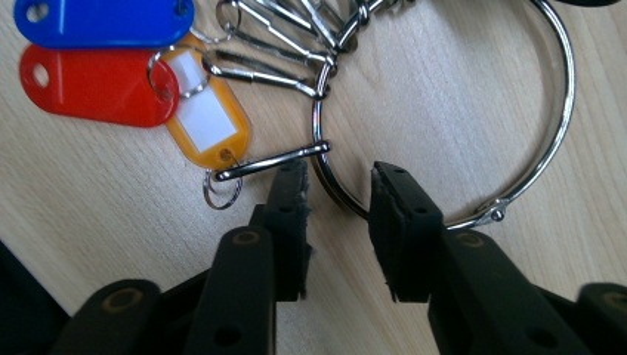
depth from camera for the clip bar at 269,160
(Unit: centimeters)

Approx. 10.7 cm.

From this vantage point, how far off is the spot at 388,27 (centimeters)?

Approx. 10.3 cm.

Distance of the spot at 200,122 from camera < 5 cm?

No.

